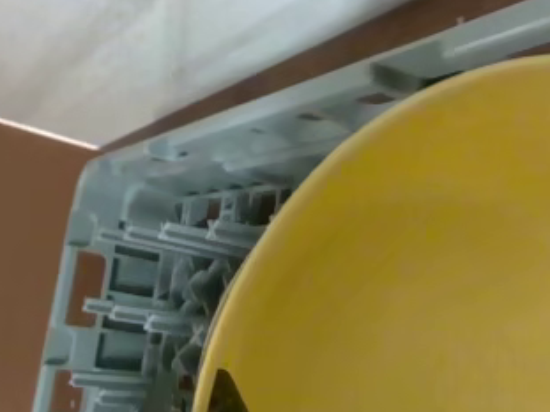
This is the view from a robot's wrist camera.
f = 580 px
Judging by depth only, is the spot at [285, 352] nearer to the viewer than the spot at [257, 36]?
Answer:
Yes
Compute the depth of the spot at [333, 237] in camera coordinates. No need to be exact.
Answer:
I'd say 12 cm.
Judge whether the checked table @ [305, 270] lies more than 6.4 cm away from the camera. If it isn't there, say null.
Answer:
null
Is the distance from the camera to the yellow bowl @ [483, 285] greater than the distance to the spot at [237, 87]? If it isn't there, say null.
Answer:
No
